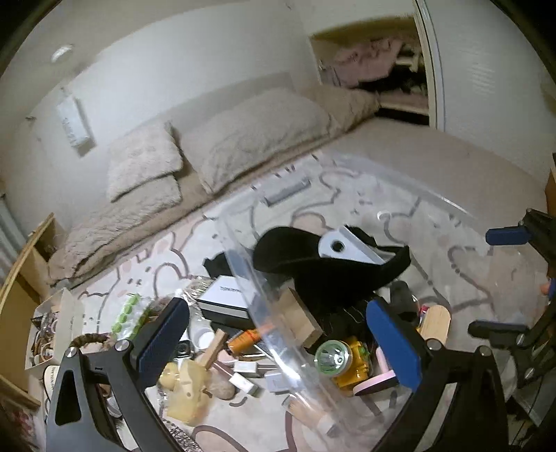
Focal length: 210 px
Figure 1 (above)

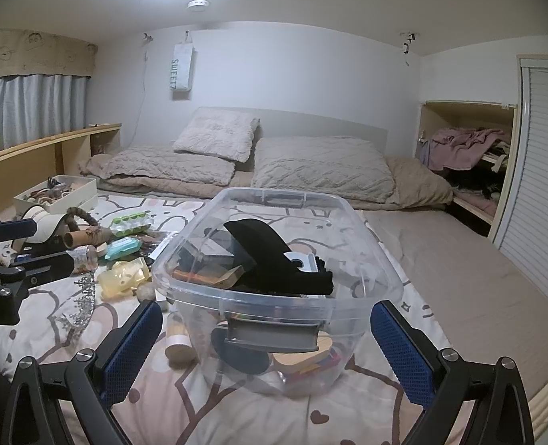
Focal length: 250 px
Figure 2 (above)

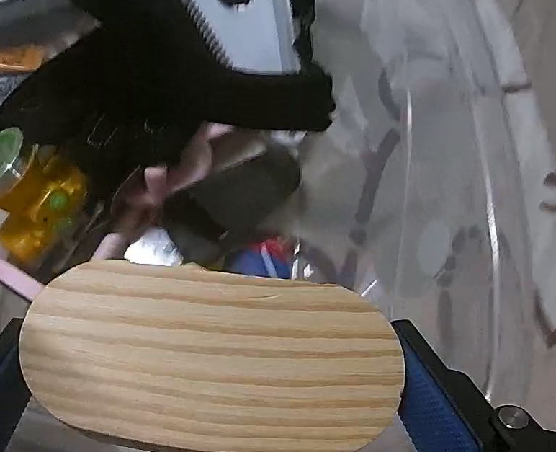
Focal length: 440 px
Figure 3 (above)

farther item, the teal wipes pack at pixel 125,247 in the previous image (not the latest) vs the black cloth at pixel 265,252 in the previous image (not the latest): the teal wipes pack
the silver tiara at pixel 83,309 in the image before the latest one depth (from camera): 37.3 cm
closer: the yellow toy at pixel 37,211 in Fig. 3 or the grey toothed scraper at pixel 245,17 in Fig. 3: the yellow toy
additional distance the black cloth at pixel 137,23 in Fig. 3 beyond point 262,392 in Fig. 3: 11.5 cm
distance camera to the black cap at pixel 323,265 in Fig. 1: 25.0 cm
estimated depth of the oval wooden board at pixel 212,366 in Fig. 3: 9.1 cm
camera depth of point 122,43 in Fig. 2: 107.8 cm
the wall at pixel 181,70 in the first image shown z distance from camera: 78.3 cm
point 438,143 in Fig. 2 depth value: 113.9 cm
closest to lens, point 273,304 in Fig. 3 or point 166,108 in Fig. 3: point 273,304 in Fig. 3
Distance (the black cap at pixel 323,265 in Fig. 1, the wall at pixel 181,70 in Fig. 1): 120.3 cm
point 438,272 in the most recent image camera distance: 31.9 cm
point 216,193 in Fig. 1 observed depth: 79.5 cm
